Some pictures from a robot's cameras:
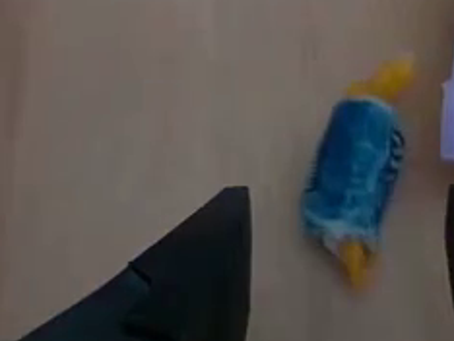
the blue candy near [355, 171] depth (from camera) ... 5 inches
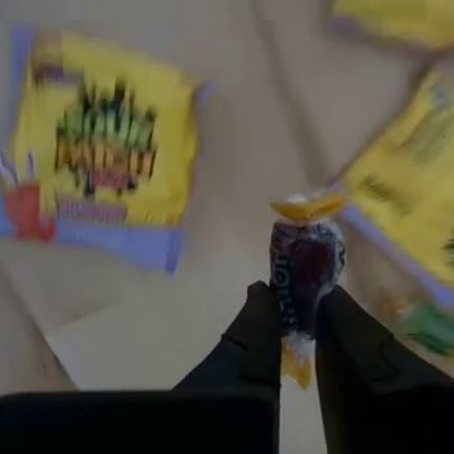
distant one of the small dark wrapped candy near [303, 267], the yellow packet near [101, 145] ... the yellow packet
